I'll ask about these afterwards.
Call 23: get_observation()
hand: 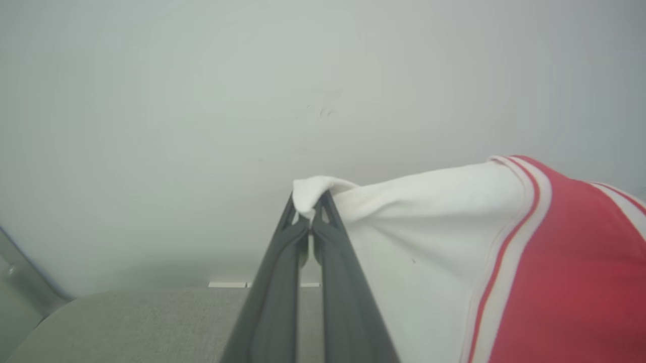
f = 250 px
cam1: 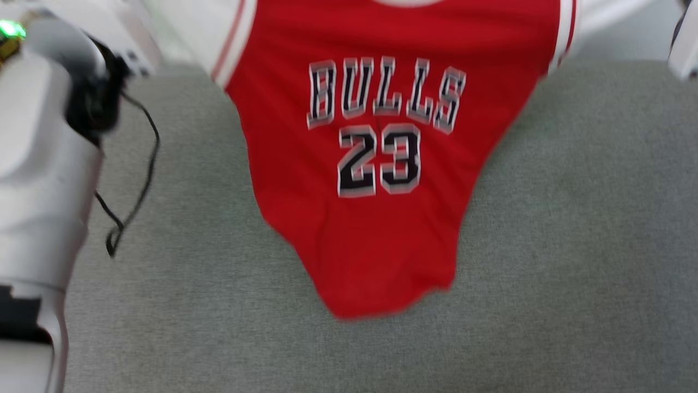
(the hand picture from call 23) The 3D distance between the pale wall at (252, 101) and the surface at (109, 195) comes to 347 mm.
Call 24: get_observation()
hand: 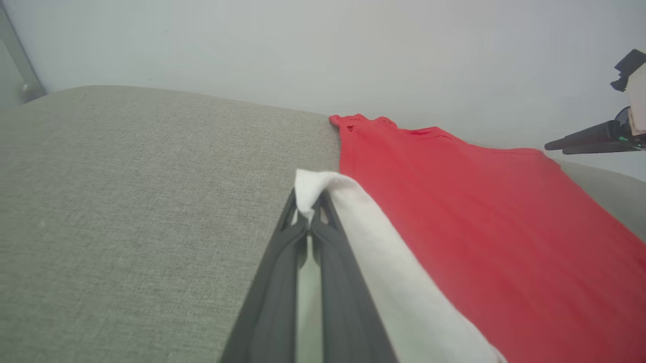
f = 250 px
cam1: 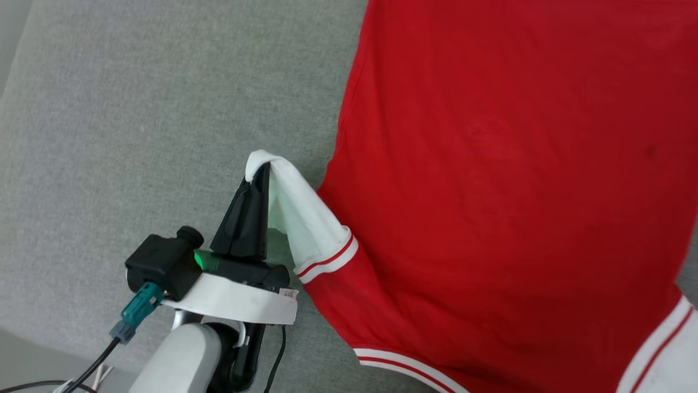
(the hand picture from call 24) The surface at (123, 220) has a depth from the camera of 171 mm.
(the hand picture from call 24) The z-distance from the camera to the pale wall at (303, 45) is 470 mm.
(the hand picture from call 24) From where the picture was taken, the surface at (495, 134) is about 577 mm away.
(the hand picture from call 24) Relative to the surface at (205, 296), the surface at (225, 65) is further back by 353 mm.
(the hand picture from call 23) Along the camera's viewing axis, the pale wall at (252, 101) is 373 mm out.
